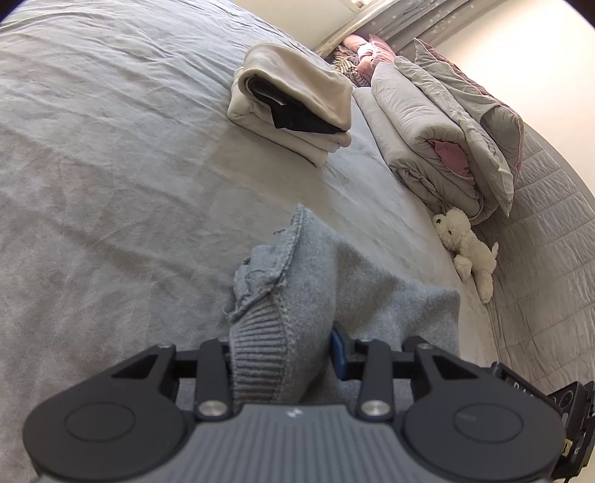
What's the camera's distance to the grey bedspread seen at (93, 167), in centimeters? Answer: 17.0 cm.
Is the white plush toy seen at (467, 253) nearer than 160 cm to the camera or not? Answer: Yes.
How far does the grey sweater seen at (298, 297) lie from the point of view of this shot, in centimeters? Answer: 12.9 cm.
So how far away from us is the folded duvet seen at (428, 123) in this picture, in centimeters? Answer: 63.4 cm.
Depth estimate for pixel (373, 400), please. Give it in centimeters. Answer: 6.4 cm.
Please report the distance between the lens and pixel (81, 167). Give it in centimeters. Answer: 16.2 cm.
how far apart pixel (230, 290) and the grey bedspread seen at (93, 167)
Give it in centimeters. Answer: 15.2 cm.
